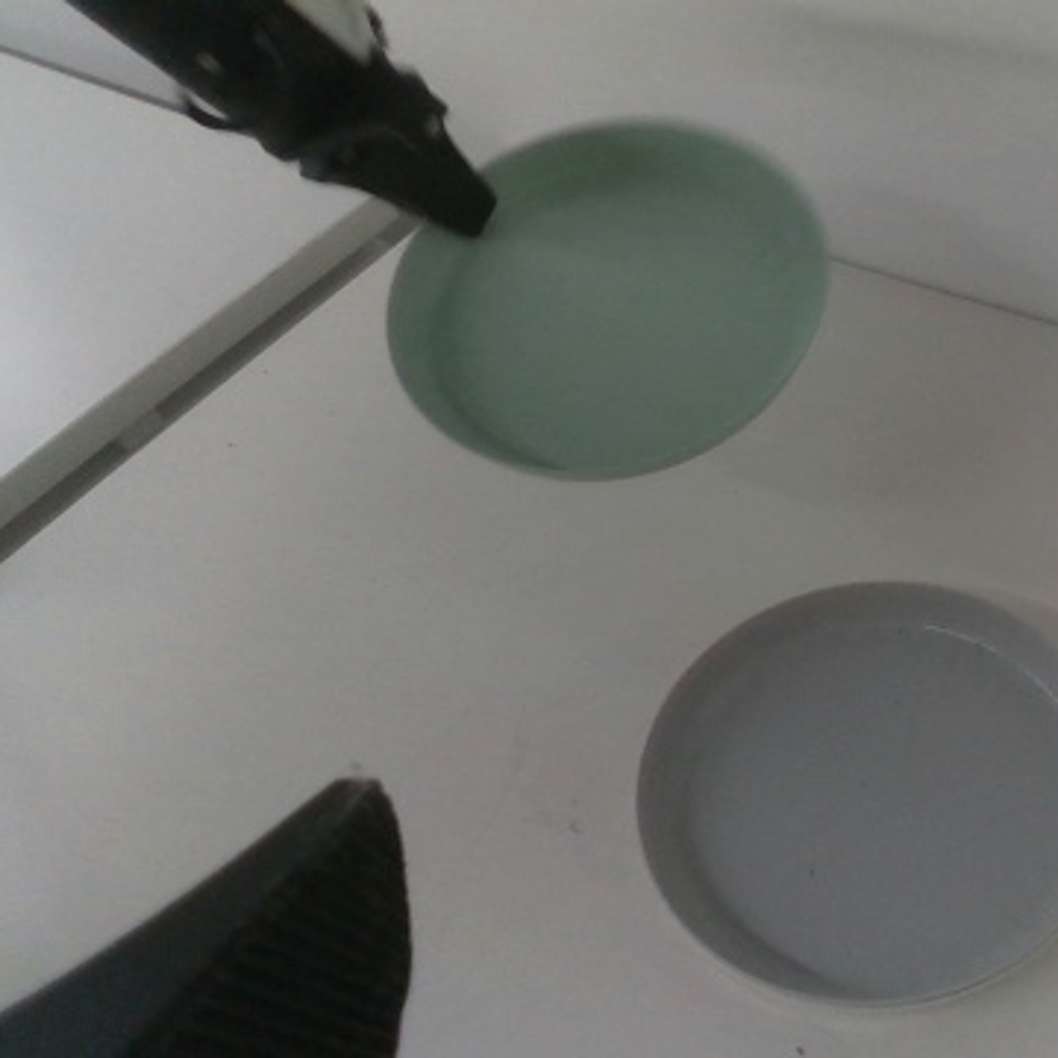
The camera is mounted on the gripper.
**Find the true width of the mint green bowl.**
169 mm, roughly.

